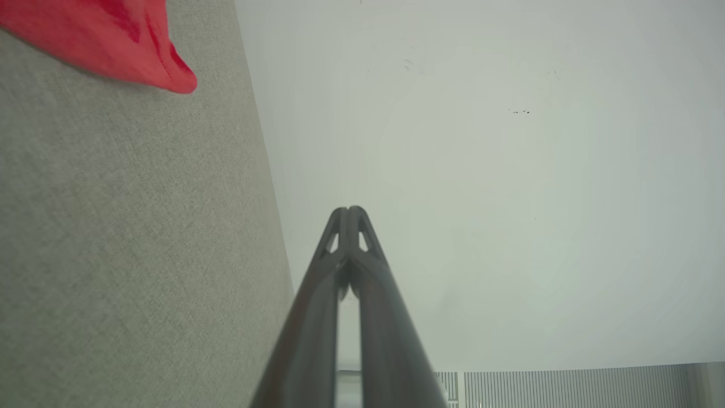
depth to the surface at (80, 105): 13.4 cm
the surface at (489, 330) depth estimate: 95.5 cm
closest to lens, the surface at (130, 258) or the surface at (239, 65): the surface at (130, 258)
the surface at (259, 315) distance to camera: 35.4 cm
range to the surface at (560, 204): 72.1 cm
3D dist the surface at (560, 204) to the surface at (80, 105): 89.7 cm
